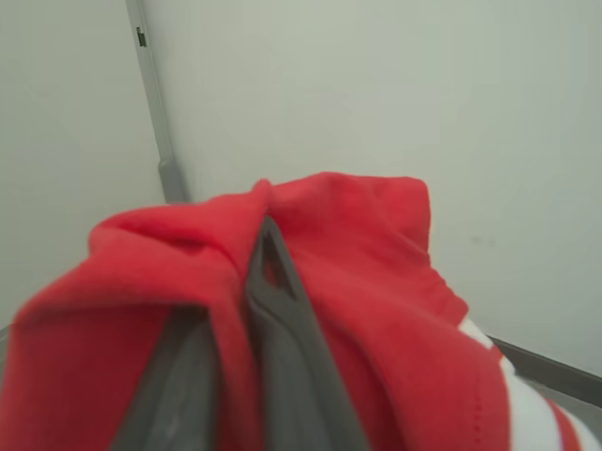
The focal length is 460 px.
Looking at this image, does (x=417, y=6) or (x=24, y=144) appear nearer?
(x=417, y=6)

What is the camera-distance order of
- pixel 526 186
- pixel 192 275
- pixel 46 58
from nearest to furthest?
1. pixel 192 275
2. pixel 526 186
3. pixel 46 58

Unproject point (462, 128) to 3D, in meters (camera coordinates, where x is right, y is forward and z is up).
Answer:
(0.201, 0.591, 0.122)

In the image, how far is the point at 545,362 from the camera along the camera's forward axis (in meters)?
0.662

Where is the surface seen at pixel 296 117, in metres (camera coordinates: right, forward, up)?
(-0.008, 0.745, 0.176)

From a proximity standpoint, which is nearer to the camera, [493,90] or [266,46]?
[493,90]

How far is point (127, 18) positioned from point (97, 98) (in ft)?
0.506

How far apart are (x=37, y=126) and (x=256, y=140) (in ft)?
1.194

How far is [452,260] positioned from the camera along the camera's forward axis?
68.6cm

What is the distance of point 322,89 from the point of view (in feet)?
2.269

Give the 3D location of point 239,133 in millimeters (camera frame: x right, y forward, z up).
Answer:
(-114, 842, 171)

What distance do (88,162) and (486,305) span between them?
68.9 centimetres

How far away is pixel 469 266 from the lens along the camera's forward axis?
675mm

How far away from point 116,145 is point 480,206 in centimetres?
62.0

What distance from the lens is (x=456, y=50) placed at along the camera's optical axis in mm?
554

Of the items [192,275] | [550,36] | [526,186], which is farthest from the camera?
[526,186]

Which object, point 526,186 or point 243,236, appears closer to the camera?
point 243,236

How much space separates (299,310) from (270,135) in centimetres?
74.5

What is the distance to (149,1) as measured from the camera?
0.833 metres

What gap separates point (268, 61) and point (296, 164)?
17.4cm

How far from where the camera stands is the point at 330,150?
73.0cm

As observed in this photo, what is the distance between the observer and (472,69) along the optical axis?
1.816 feet

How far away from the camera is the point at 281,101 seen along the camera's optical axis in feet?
2.458
